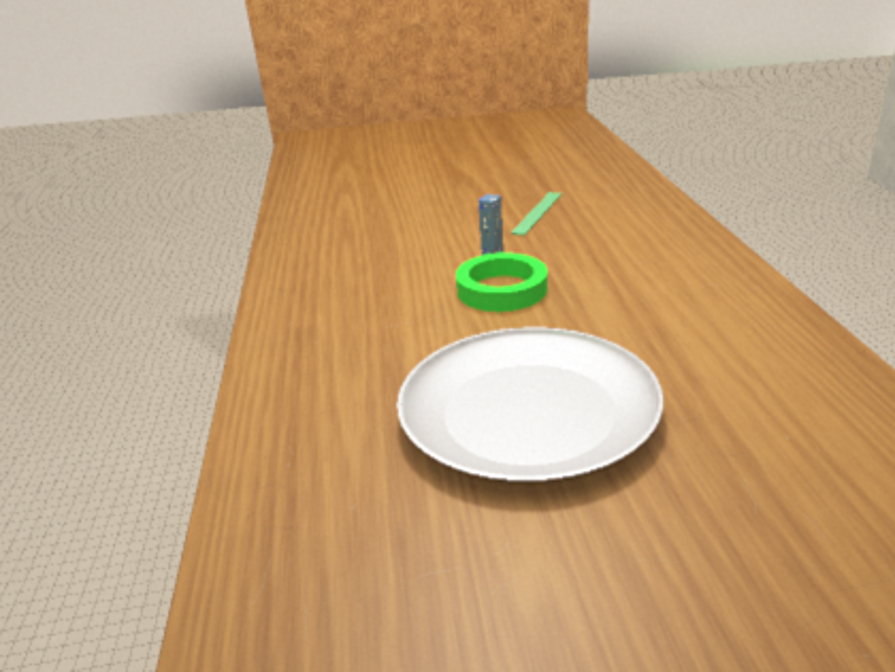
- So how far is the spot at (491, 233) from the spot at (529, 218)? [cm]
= 16.6
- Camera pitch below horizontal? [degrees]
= 30
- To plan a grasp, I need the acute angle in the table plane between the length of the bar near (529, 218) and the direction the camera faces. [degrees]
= 27
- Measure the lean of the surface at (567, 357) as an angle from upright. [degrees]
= 72
